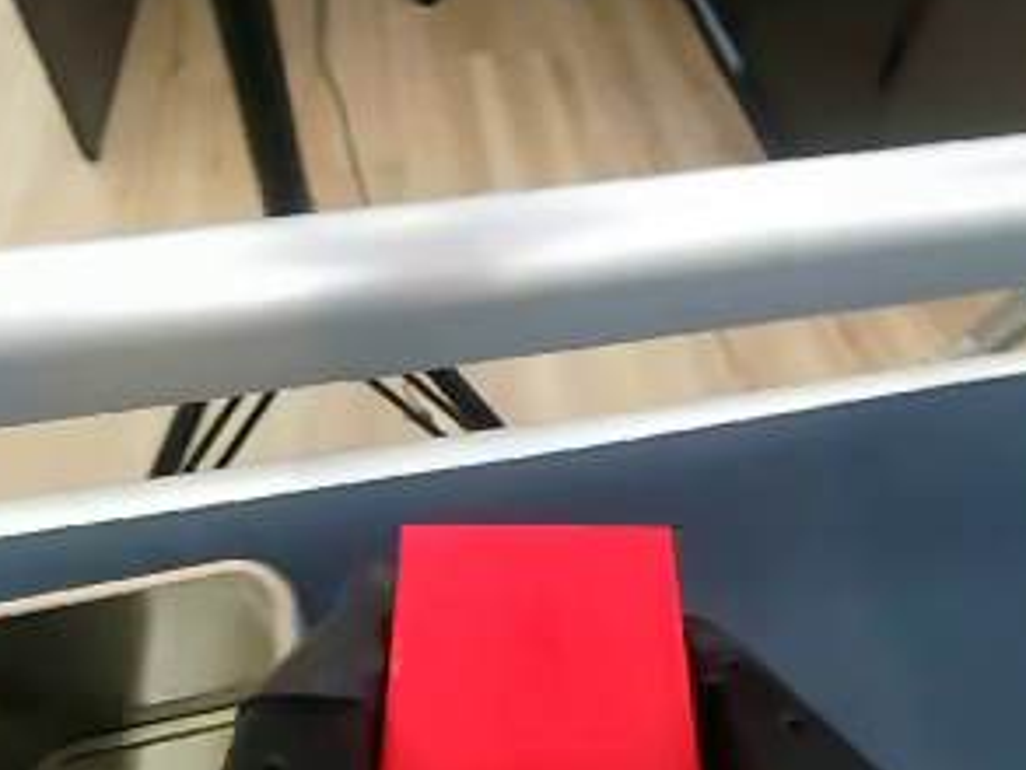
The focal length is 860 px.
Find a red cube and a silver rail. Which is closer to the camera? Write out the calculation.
Red cube: at (530, 701), depth ≈ 11.3 cm
Silver rail: at (442, 285), depth ≈ 20.3 cm
Comparison: 11.3 < 20.3
Answer: red cube
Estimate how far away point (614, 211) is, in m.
0.212
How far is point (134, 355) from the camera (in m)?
0.201
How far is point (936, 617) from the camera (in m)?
0.239
